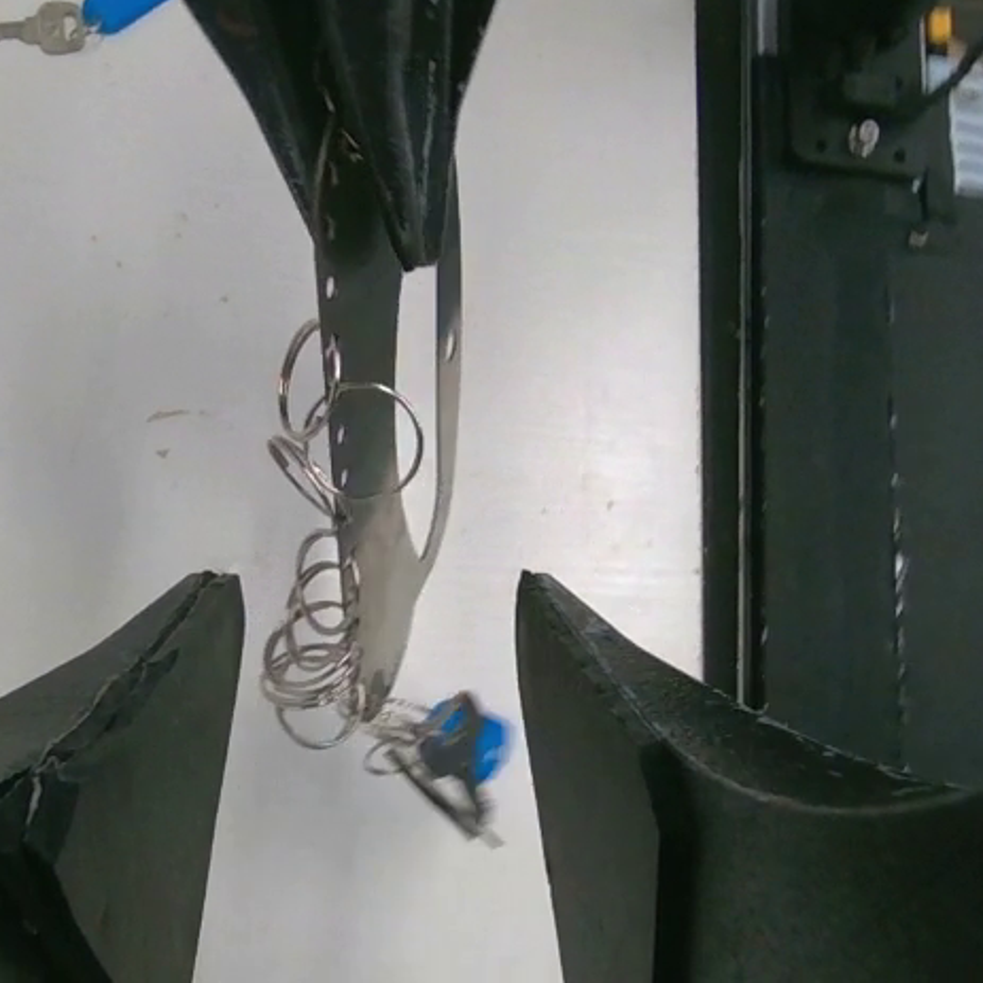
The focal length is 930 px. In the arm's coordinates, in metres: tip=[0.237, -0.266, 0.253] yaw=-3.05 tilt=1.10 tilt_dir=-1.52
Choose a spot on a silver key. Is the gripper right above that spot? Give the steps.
Silver key: pixel (52, 28)
Going straight down, the gripper lands at: (341, 654)
Error right in the picture ~ -0.135 m
Error up in the picture ~ 0.280 m
Picture right, in the arm's axes = (cos(yaw), sin(yaw)) = (cos(-3.05), sin(-3.05)) = (-0.996, -0.091)
Picture up, in the arm's axes = (-sin(yaw), cos(yaw)) = (0.091, -0.996)
Move = error right * picture right + error up * picture up = -0.135 * (-0.996, -0.091) + 0.280 * (0.091, -0.996) = (0.160, -0.267) m
Goal = tip + move = (0.237, -0.266) + (0.160, -0.267) = (0.397, -0.533) m
Distance to move = sqrt(0.160**2 + (-0.267)**2) = 0.311 m
Lined up (within 0.02 m)? 0.311 >= 0.02, so no
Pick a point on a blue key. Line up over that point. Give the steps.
Blue key: pixel (107, 18)
Going straight down, the gripper lands at: (341, 654)
Error right in the picture ~ -0.110 m
Error up in the picture ~ 0.283 m
Picture right, in the arm's axes = (cos(yaw), sin(yaw)) = (cos(-3.05), sin(-3.05)) = (-0.996, -0.091)
Picture up, in the arm's axes = (-sin(yaw), cos(yaw)) = (0.091, -0.996)
Move = error right * picture right + error up * picture up = -0.110 * (-0.996, -0.091) + 0.283 * (0.091, -0.996) = (0.135, -0.272) m
Goal = tip + move = (0.237, -0.266) + (0.135, -0.272) = (0.372, -0.538) m
Distance to move = sqrt(0.135**2 + (-0.272)**2) = 0.304 m
Lined up already (within 0.02 m)? 0.304 >= 0.02, so no
